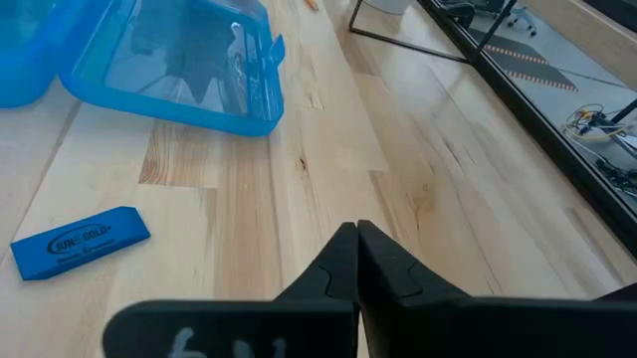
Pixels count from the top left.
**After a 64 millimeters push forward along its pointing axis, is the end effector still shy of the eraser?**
No

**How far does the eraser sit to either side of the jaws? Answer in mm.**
My estimate is 122 millimeters left.

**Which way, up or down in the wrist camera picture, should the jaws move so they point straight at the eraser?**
The answer is down.

